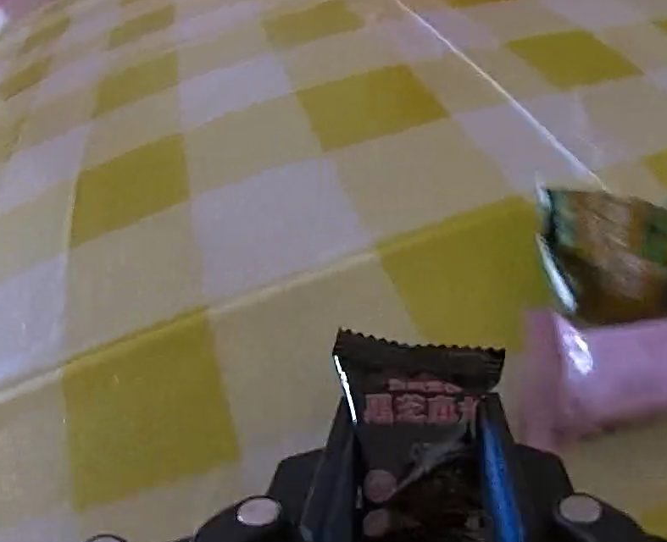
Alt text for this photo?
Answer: A gripper at a black snack packet on a yellow checked cloth, with two other packets at the right.
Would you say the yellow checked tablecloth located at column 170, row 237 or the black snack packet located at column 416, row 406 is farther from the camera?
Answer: The yellow checked tablecloth
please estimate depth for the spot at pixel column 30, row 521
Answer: 0.126 metres
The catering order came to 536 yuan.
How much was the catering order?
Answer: 536 yuan
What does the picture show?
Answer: It shows small wrapped packets on a yellow and pale checked cloth, with a dark gripper at the bottom around a black one.
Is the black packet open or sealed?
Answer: Its visible crimped top edge looks sealed.
